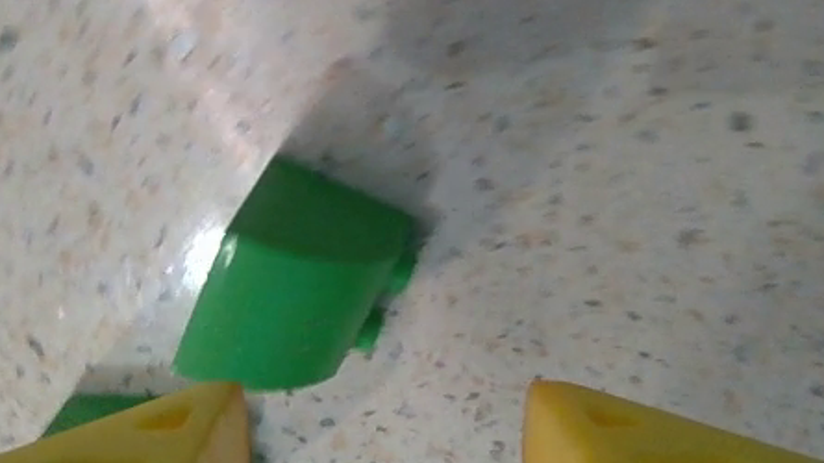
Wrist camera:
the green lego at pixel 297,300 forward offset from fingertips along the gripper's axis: 3 cm.
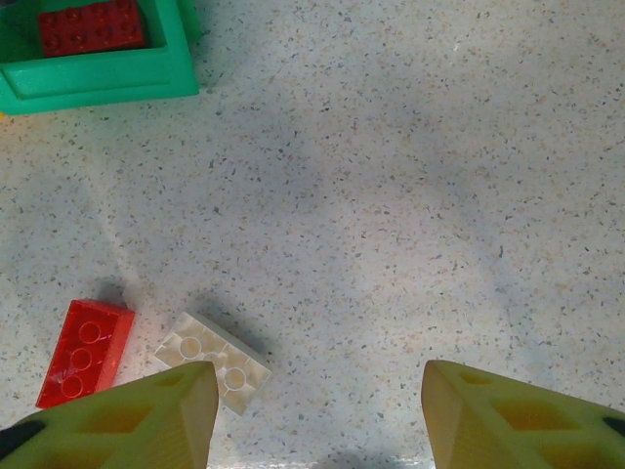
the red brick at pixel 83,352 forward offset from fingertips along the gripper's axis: 10 cm.
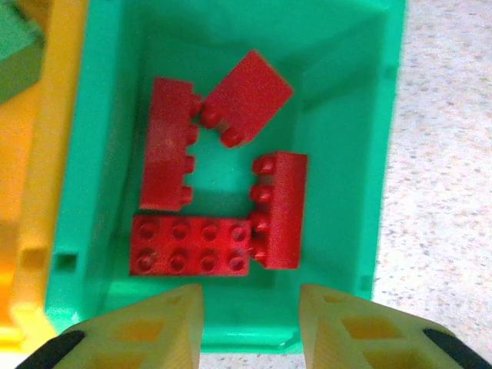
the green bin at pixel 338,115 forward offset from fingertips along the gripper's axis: 9 cm.
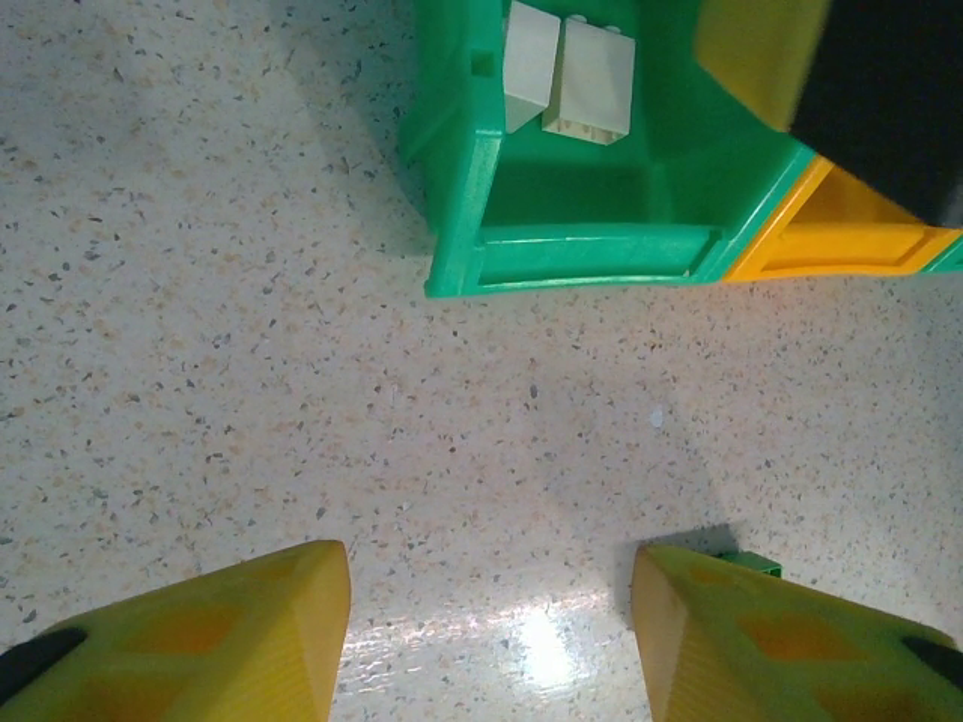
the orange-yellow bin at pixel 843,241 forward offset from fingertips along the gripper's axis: 17 cm.
